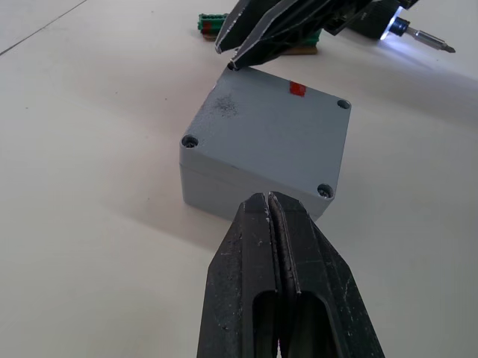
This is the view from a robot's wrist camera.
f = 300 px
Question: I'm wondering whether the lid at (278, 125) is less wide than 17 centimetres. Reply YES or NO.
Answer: YES

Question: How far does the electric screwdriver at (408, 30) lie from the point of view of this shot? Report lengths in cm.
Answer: Its depth is about 28.7 centimetres.

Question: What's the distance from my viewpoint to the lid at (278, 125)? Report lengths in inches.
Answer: It's about 5.7 inches away.

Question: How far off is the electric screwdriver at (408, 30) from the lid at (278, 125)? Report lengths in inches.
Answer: Looks like 9.3 inches.

